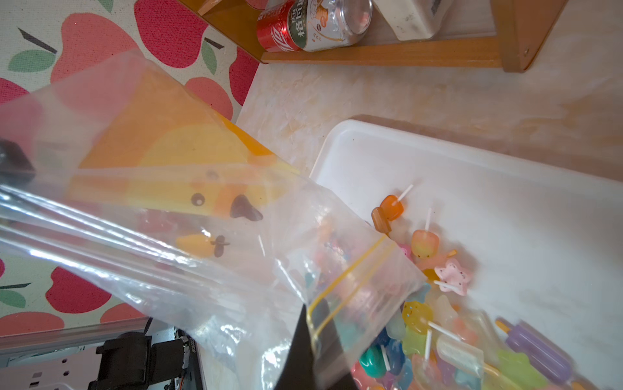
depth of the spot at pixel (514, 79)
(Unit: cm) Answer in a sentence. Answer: The depth of the spot at pixel (514, 79) is 17.2 cm.
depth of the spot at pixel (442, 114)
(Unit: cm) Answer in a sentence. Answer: The depth of the spot at pixel (442, 114) is 20.4 cm.
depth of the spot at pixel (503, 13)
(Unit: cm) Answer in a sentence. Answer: The depth of the spot at pixel (503, 13) is 13.5 cm.
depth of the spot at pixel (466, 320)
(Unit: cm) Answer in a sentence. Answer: The depth of the spot at pixel (466, 320) is 15.5 cm.
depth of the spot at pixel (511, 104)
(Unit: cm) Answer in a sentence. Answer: The depth of the spot at pixel (511, 104) is 16.9 cm.
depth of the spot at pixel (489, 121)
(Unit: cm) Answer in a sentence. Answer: The depth of the spot at pixel (489, 121) is 17.6 cm.
